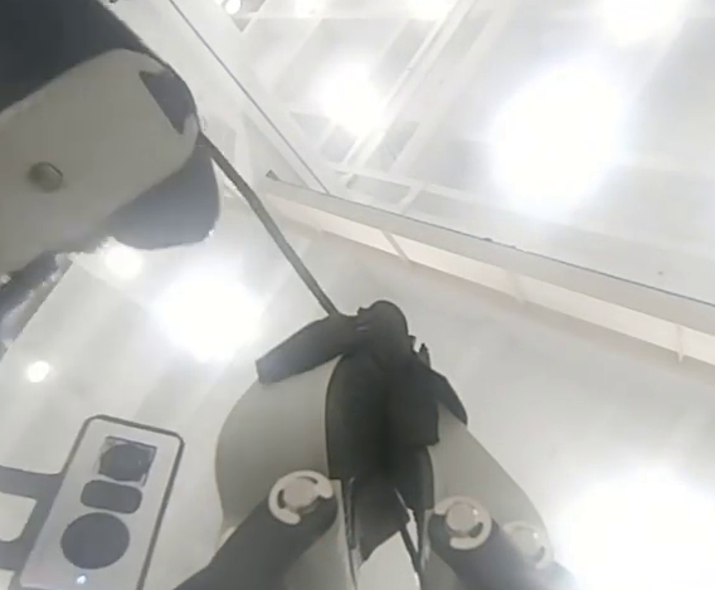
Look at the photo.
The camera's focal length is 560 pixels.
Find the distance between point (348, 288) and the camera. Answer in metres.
4.53 m.
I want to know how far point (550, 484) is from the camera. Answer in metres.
2.79 m.
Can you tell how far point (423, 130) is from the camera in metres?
3.95 m.
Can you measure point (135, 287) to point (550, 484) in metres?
4.32 m.
